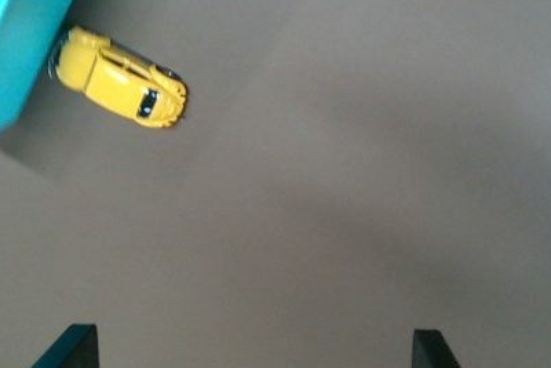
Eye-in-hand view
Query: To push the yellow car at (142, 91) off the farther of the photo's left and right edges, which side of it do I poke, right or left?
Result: Left
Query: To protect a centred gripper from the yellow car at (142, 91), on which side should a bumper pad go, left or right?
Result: Left
